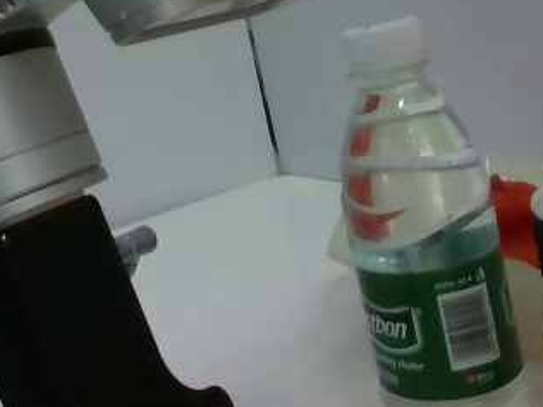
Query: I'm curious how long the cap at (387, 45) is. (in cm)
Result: 3.0
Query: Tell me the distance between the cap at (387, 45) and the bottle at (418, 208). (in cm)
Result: 6.5
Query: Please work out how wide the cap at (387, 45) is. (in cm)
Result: 1.8
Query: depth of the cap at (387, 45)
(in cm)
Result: 41.0
